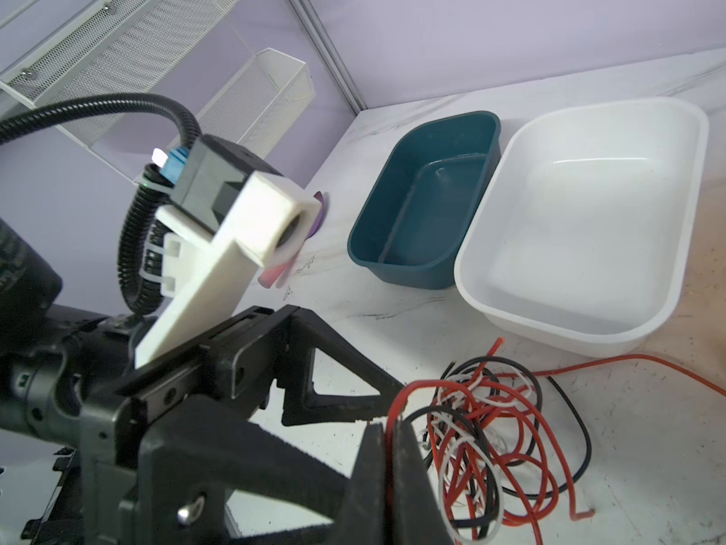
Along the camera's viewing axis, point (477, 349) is 30.6 centimeters out.
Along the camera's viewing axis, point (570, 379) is 25.0 centimeters out.
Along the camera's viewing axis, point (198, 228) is 11.9 centimeters out.
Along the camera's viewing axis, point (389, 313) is 39.3 centimeters out.
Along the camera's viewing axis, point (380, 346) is 37.5 centimeters out.
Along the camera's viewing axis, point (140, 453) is 9.3 centimeters out.
